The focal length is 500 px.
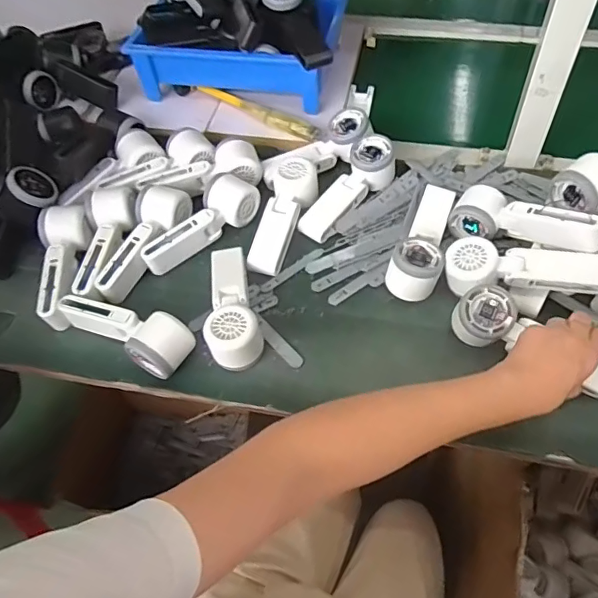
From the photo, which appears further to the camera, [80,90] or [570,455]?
[80,90]

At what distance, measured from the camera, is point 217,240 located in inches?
26.58

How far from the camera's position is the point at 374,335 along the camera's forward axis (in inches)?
22.54

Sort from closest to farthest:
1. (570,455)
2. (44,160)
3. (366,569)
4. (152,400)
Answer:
1. (570,455)
2. (366,569)
3. (44,160)
4. (152,400)

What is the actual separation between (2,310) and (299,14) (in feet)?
1.89

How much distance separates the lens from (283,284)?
0.63 m

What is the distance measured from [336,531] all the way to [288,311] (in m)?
0.30

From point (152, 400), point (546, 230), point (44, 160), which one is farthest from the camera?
point (152, 400)

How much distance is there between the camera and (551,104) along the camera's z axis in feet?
2.00

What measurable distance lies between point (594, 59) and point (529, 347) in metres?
2.27

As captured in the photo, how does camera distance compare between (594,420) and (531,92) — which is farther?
(531,92)

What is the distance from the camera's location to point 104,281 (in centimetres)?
61.0

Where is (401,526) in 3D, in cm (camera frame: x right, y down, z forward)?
(14.5, 32.1, 68.9)

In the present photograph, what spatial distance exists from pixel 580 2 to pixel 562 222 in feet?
0.73

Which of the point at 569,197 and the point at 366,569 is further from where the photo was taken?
the point at 366,569

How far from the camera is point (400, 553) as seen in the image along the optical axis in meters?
0.66

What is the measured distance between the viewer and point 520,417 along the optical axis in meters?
0.42

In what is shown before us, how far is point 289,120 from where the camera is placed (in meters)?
0.75

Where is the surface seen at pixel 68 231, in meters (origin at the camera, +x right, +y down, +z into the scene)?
(-0.289, -0.084, 0.650)

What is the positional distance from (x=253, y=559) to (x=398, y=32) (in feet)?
3.03

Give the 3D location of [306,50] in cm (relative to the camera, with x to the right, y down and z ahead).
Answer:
(1.1, -33.7, 69.7)

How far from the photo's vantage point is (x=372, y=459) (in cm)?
39.6

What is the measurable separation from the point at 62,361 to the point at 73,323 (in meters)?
0.05
